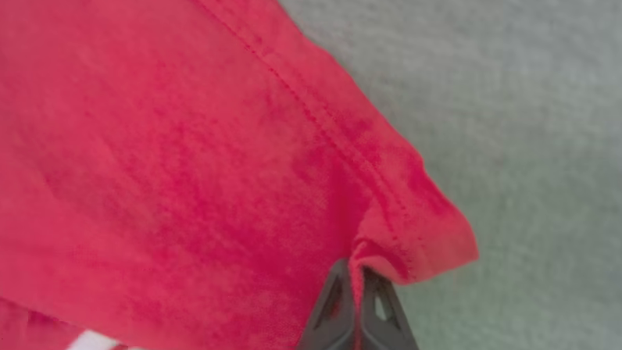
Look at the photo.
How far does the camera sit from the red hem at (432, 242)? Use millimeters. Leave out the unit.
122

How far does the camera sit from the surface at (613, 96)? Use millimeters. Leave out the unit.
121

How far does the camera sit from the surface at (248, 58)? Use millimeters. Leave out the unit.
143

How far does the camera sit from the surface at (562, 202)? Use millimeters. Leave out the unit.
121

